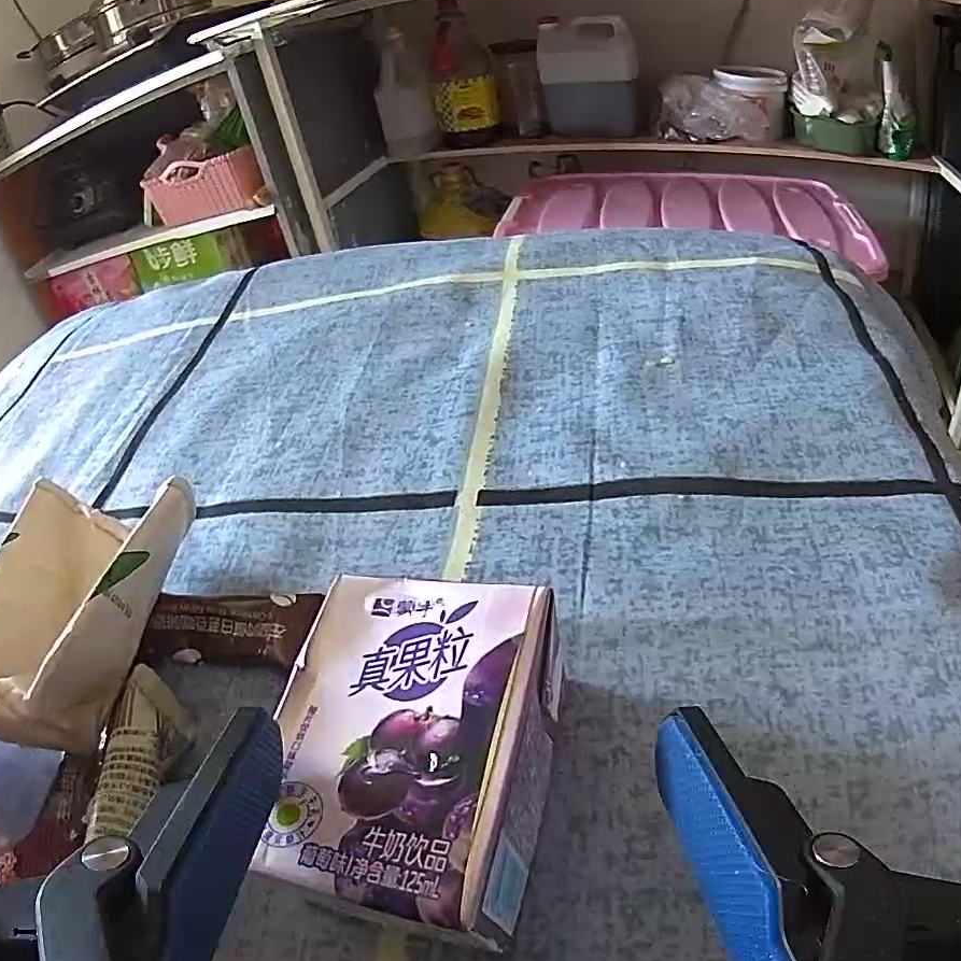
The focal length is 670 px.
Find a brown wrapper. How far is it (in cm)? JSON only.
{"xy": [189, 627], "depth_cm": 18.3}
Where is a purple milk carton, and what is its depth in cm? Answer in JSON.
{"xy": [417, 715], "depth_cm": 12.1}
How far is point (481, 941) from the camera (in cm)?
10.1
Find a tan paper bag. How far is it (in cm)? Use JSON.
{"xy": [11, 695], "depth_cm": 12.8}
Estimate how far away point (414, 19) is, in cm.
83.9
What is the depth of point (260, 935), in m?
0.127
